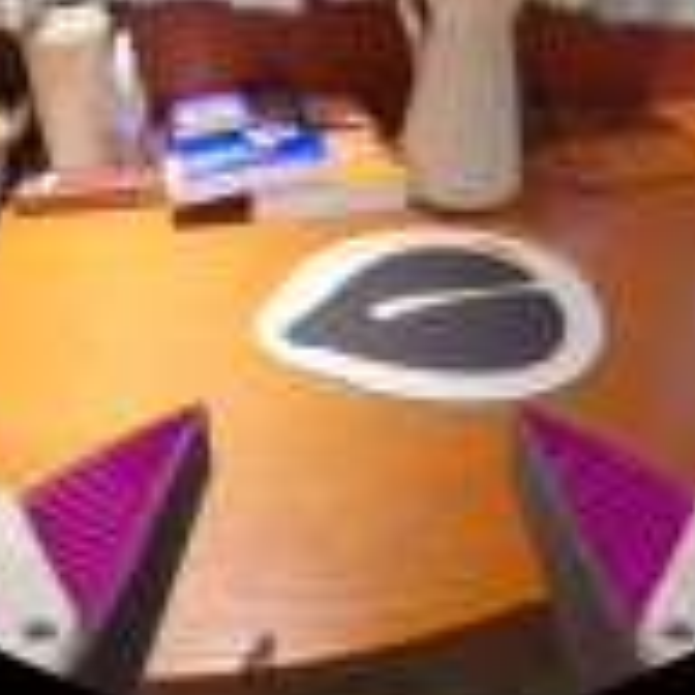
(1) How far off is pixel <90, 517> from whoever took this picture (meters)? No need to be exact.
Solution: 0.11 m
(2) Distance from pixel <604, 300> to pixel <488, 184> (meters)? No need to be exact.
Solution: 0.17 m
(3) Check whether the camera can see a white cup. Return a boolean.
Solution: true
